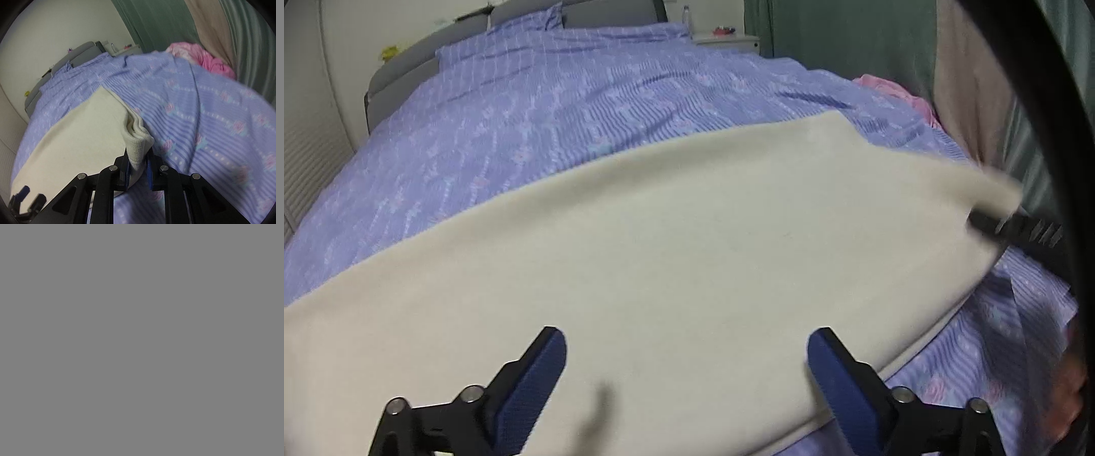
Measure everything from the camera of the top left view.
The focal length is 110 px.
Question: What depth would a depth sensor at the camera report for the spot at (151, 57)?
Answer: about 33.3 cm

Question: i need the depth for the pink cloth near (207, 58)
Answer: about 59.5 cm

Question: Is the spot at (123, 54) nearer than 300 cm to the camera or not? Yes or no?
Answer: yes

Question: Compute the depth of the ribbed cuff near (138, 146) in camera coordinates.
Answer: about 9.0 cm

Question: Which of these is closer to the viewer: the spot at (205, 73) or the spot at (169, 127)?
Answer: the spot at (169, 127)

